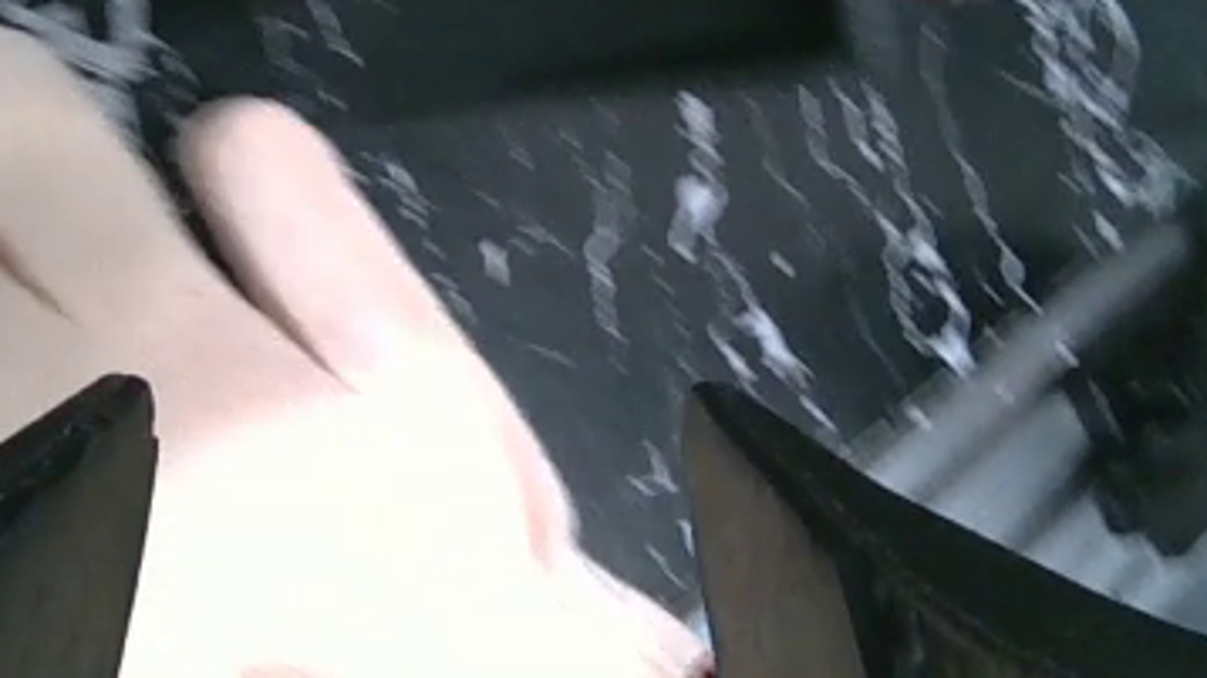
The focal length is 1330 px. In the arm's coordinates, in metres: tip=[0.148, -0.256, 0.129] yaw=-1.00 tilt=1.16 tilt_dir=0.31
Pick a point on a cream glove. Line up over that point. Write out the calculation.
Cream glove: pixel (386, 672)
Going straight down, the gripper lands at: (104, 460)
Offset right in the image ≈ 0.052 m
Offset up in the image ≈ -0.039 m
Image right, in the arm's axes = (cos(yaw), sin(yaw)) = (cos(-1.00), sin(-1.00)) = (0.540, -0.841)
Image up, in the arm's axes = (-sin(yaw), cos(yaw)) = (0.841, 0.540)
Move = offset right * image right + offset up * image up = 0.052 * (0.540, -0.841) + (-0.039) * (0.841, 0.540) = (-0.005, -0.065) m
New position = tip + move = (0.148, -0.256) + (-0.005, -0.065) = (0.143, -0.321) m
Distance to move = sqrt((-0.005)^2 + (-0.065)^2) = 0.065 m
Lined up before moving (within 0.02 m)? 0.065 >= 0.02, so no
